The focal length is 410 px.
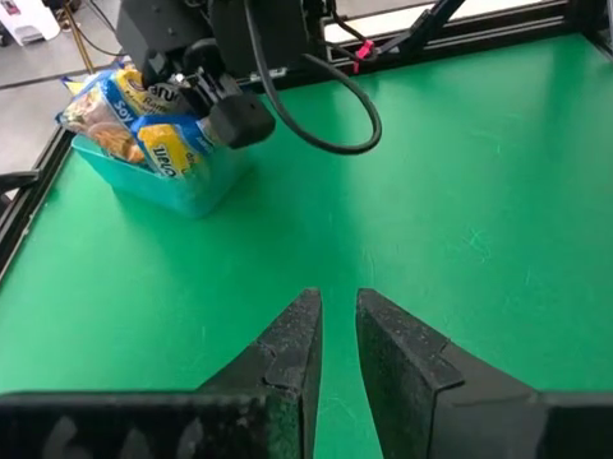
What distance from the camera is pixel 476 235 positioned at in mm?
365

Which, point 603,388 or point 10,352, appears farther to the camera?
point 10,352

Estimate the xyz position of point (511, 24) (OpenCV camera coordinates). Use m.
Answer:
(0.284, -0.284, 0.575)

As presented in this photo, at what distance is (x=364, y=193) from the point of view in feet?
1.393

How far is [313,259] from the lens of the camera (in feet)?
1.248

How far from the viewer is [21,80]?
294.6cm

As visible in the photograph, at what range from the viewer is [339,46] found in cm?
57.2

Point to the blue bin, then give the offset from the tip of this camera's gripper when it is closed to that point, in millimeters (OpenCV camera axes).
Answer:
(164, 185), offset (-150, -64, 299)

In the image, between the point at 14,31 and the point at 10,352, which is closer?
the point at 10,352

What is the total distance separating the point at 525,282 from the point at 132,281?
35.3 cm

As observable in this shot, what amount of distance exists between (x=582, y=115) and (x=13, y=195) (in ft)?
2.265

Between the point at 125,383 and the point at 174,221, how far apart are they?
17.7cm

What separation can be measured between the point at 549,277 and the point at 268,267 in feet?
0.769

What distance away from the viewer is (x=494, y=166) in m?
0.415

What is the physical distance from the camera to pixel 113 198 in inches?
19.39

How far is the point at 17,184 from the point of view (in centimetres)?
51.0

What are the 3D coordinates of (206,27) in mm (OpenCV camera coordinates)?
(-77, -155, 317)

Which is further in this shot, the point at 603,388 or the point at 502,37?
the point at 502,37
